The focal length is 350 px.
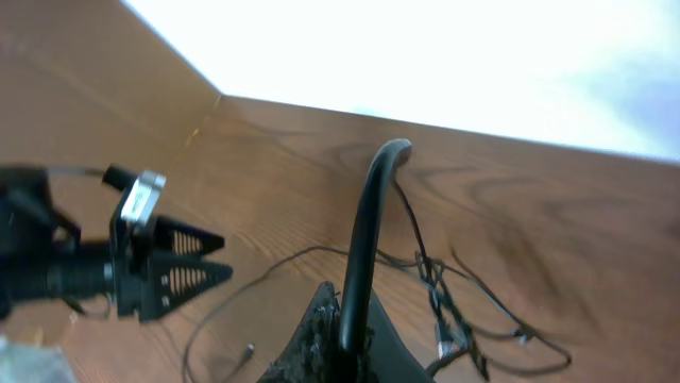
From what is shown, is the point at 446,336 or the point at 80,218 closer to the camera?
the point at 446,336

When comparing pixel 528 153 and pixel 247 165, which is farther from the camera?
pixel 247 165

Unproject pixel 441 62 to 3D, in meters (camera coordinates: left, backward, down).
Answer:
(-0.148, -0.484, -0.180)

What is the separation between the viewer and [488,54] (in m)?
0.43

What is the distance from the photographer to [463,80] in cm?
49.4

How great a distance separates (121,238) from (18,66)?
2.236 ft

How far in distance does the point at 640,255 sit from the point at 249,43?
70.8cm

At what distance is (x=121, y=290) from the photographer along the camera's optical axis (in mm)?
314

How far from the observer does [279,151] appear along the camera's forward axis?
815 millimetres

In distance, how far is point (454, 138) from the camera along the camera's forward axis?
611 millimetres

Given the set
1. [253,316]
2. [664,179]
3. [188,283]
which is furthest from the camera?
[253,316]

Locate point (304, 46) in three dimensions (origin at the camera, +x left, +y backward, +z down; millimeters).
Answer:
(56, -602, -251)

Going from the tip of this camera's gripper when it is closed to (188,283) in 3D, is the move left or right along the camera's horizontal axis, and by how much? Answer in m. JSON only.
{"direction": "left", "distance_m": 0.143}

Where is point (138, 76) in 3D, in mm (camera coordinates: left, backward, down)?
(509, -879, -292)

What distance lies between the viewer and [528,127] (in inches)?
20.37

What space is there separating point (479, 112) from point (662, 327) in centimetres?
34.6

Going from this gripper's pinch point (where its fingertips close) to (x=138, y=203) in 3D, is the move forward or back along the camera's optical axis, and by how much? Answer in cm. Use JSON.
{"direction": "forward", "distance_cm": 22.2}

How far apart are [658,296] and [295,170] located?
24.08 inches

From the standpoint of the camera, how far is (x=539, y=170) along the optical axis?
1.697 feet

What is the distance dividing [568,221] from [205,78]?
961 millimetres

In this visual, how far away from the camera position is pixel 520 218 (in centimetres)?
50.0

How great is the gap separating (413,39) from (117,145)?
2.600ft

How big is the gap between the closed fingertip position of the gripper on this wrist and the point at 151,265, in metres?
0.27

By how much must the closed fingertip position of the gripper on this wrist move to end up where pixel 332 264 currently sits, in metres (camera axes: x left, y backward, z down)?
(0.008, -0.517, 0.097)

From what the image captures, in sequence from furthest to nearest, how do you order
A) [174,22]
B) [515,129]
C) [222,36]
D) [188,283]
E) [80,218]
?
[80,218]
[174,22]
[222,36]
[515,129]
[188,283]

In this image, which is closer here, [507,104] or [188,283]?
[188,283]

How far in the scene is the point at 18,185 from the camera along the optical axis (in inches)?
11.06
